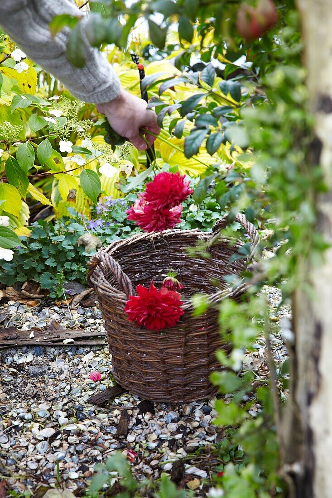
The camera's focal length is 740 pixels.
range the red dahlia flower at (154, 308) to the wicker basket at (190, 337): 12 centimetres
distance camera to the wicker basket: 155 centimetres
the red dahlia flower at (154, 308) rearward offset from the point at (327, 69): 46 centimetres
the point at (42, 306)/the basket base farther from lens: the point at (42, 306)
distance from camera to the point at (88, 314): 210 centimetres
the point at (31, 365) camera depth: 186 centimetres
